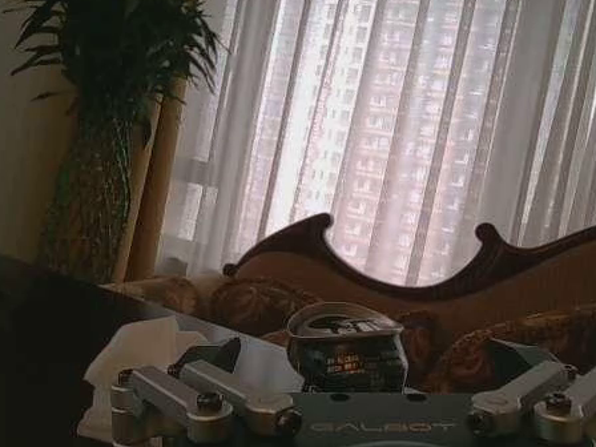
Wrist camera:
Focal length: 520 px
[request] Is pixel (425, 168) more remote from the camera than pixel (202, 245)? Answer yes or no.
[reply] No
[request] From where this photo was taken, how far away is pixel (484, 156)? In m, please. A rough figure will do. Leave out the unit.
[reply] 2.2
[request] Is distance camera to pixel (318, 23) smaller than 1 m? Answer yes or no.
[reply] No
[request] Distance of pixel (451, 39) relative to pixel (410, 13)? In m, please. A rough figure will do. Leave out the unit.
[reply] 0.2
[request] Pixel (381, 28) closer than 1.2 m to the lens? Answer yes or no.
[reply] No
